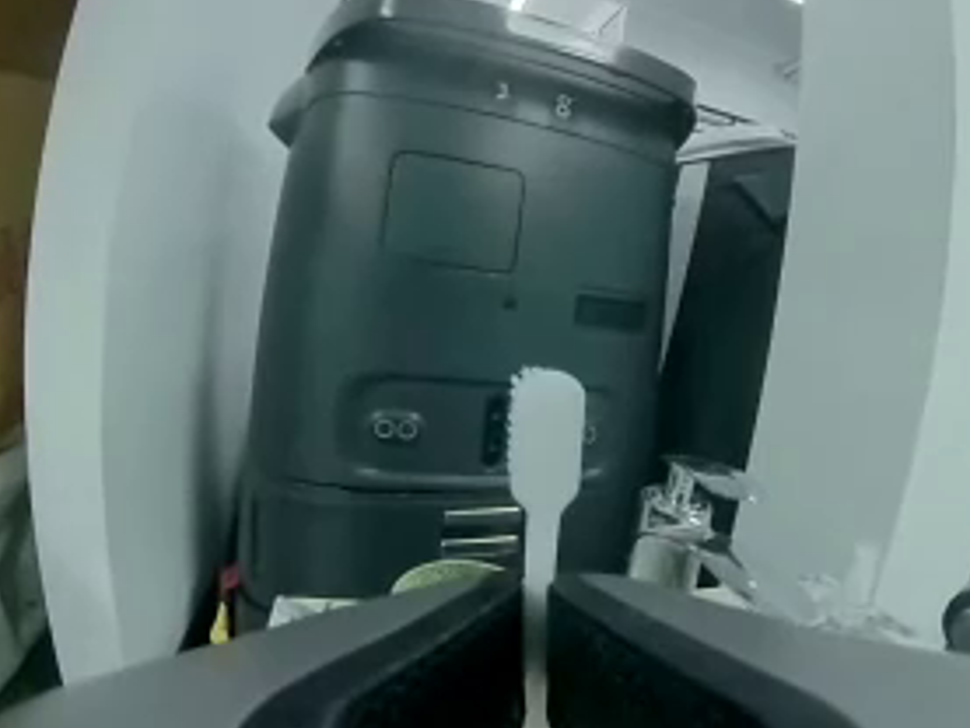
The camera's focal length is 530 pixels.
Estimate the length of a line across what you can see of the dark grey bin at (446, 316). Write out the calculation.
True size: about 49.8 cm
Edges: (265, 295), (659, 332)
Size in pixels = sqrt((659 - 265)^2 + (332 - 295)^2) = 396 px
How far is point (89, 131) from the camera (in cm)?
40.9
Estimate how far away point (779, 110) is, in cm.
528.3
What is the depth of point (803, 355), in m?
0.59
